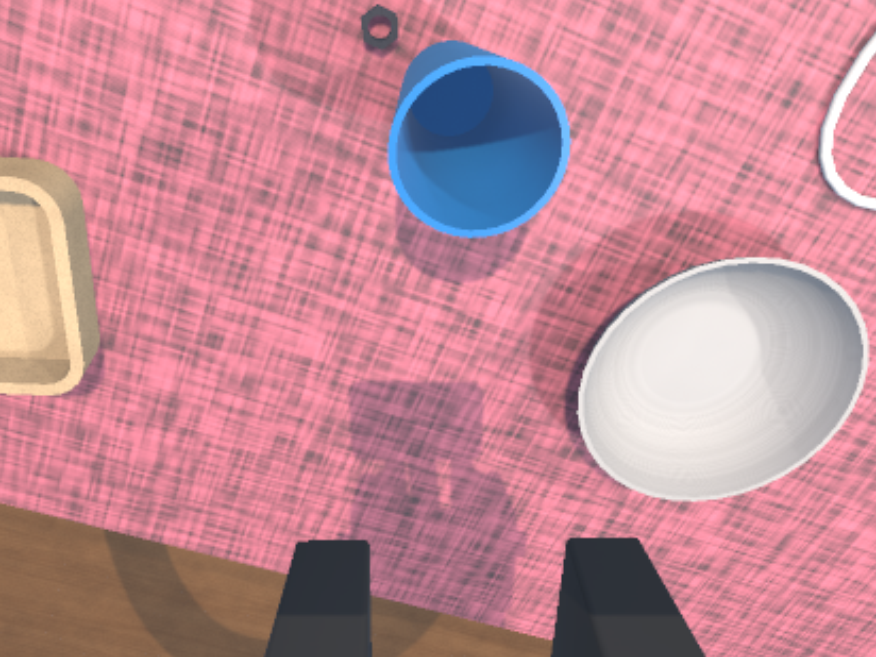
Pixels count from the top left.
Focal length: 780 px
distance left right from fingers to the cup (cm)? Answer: 3 centimetres to the right
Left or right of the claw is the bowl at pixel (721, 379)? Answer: right
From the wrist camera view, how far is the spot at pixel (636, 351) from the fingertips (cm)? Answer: about 36 centimetres
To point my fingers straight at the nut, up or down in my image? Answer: up
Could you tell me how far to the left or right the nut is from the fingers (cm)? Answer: 1 centimetre to the left
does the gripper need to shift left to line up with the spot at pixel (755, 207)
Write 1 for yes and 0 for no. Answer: 0
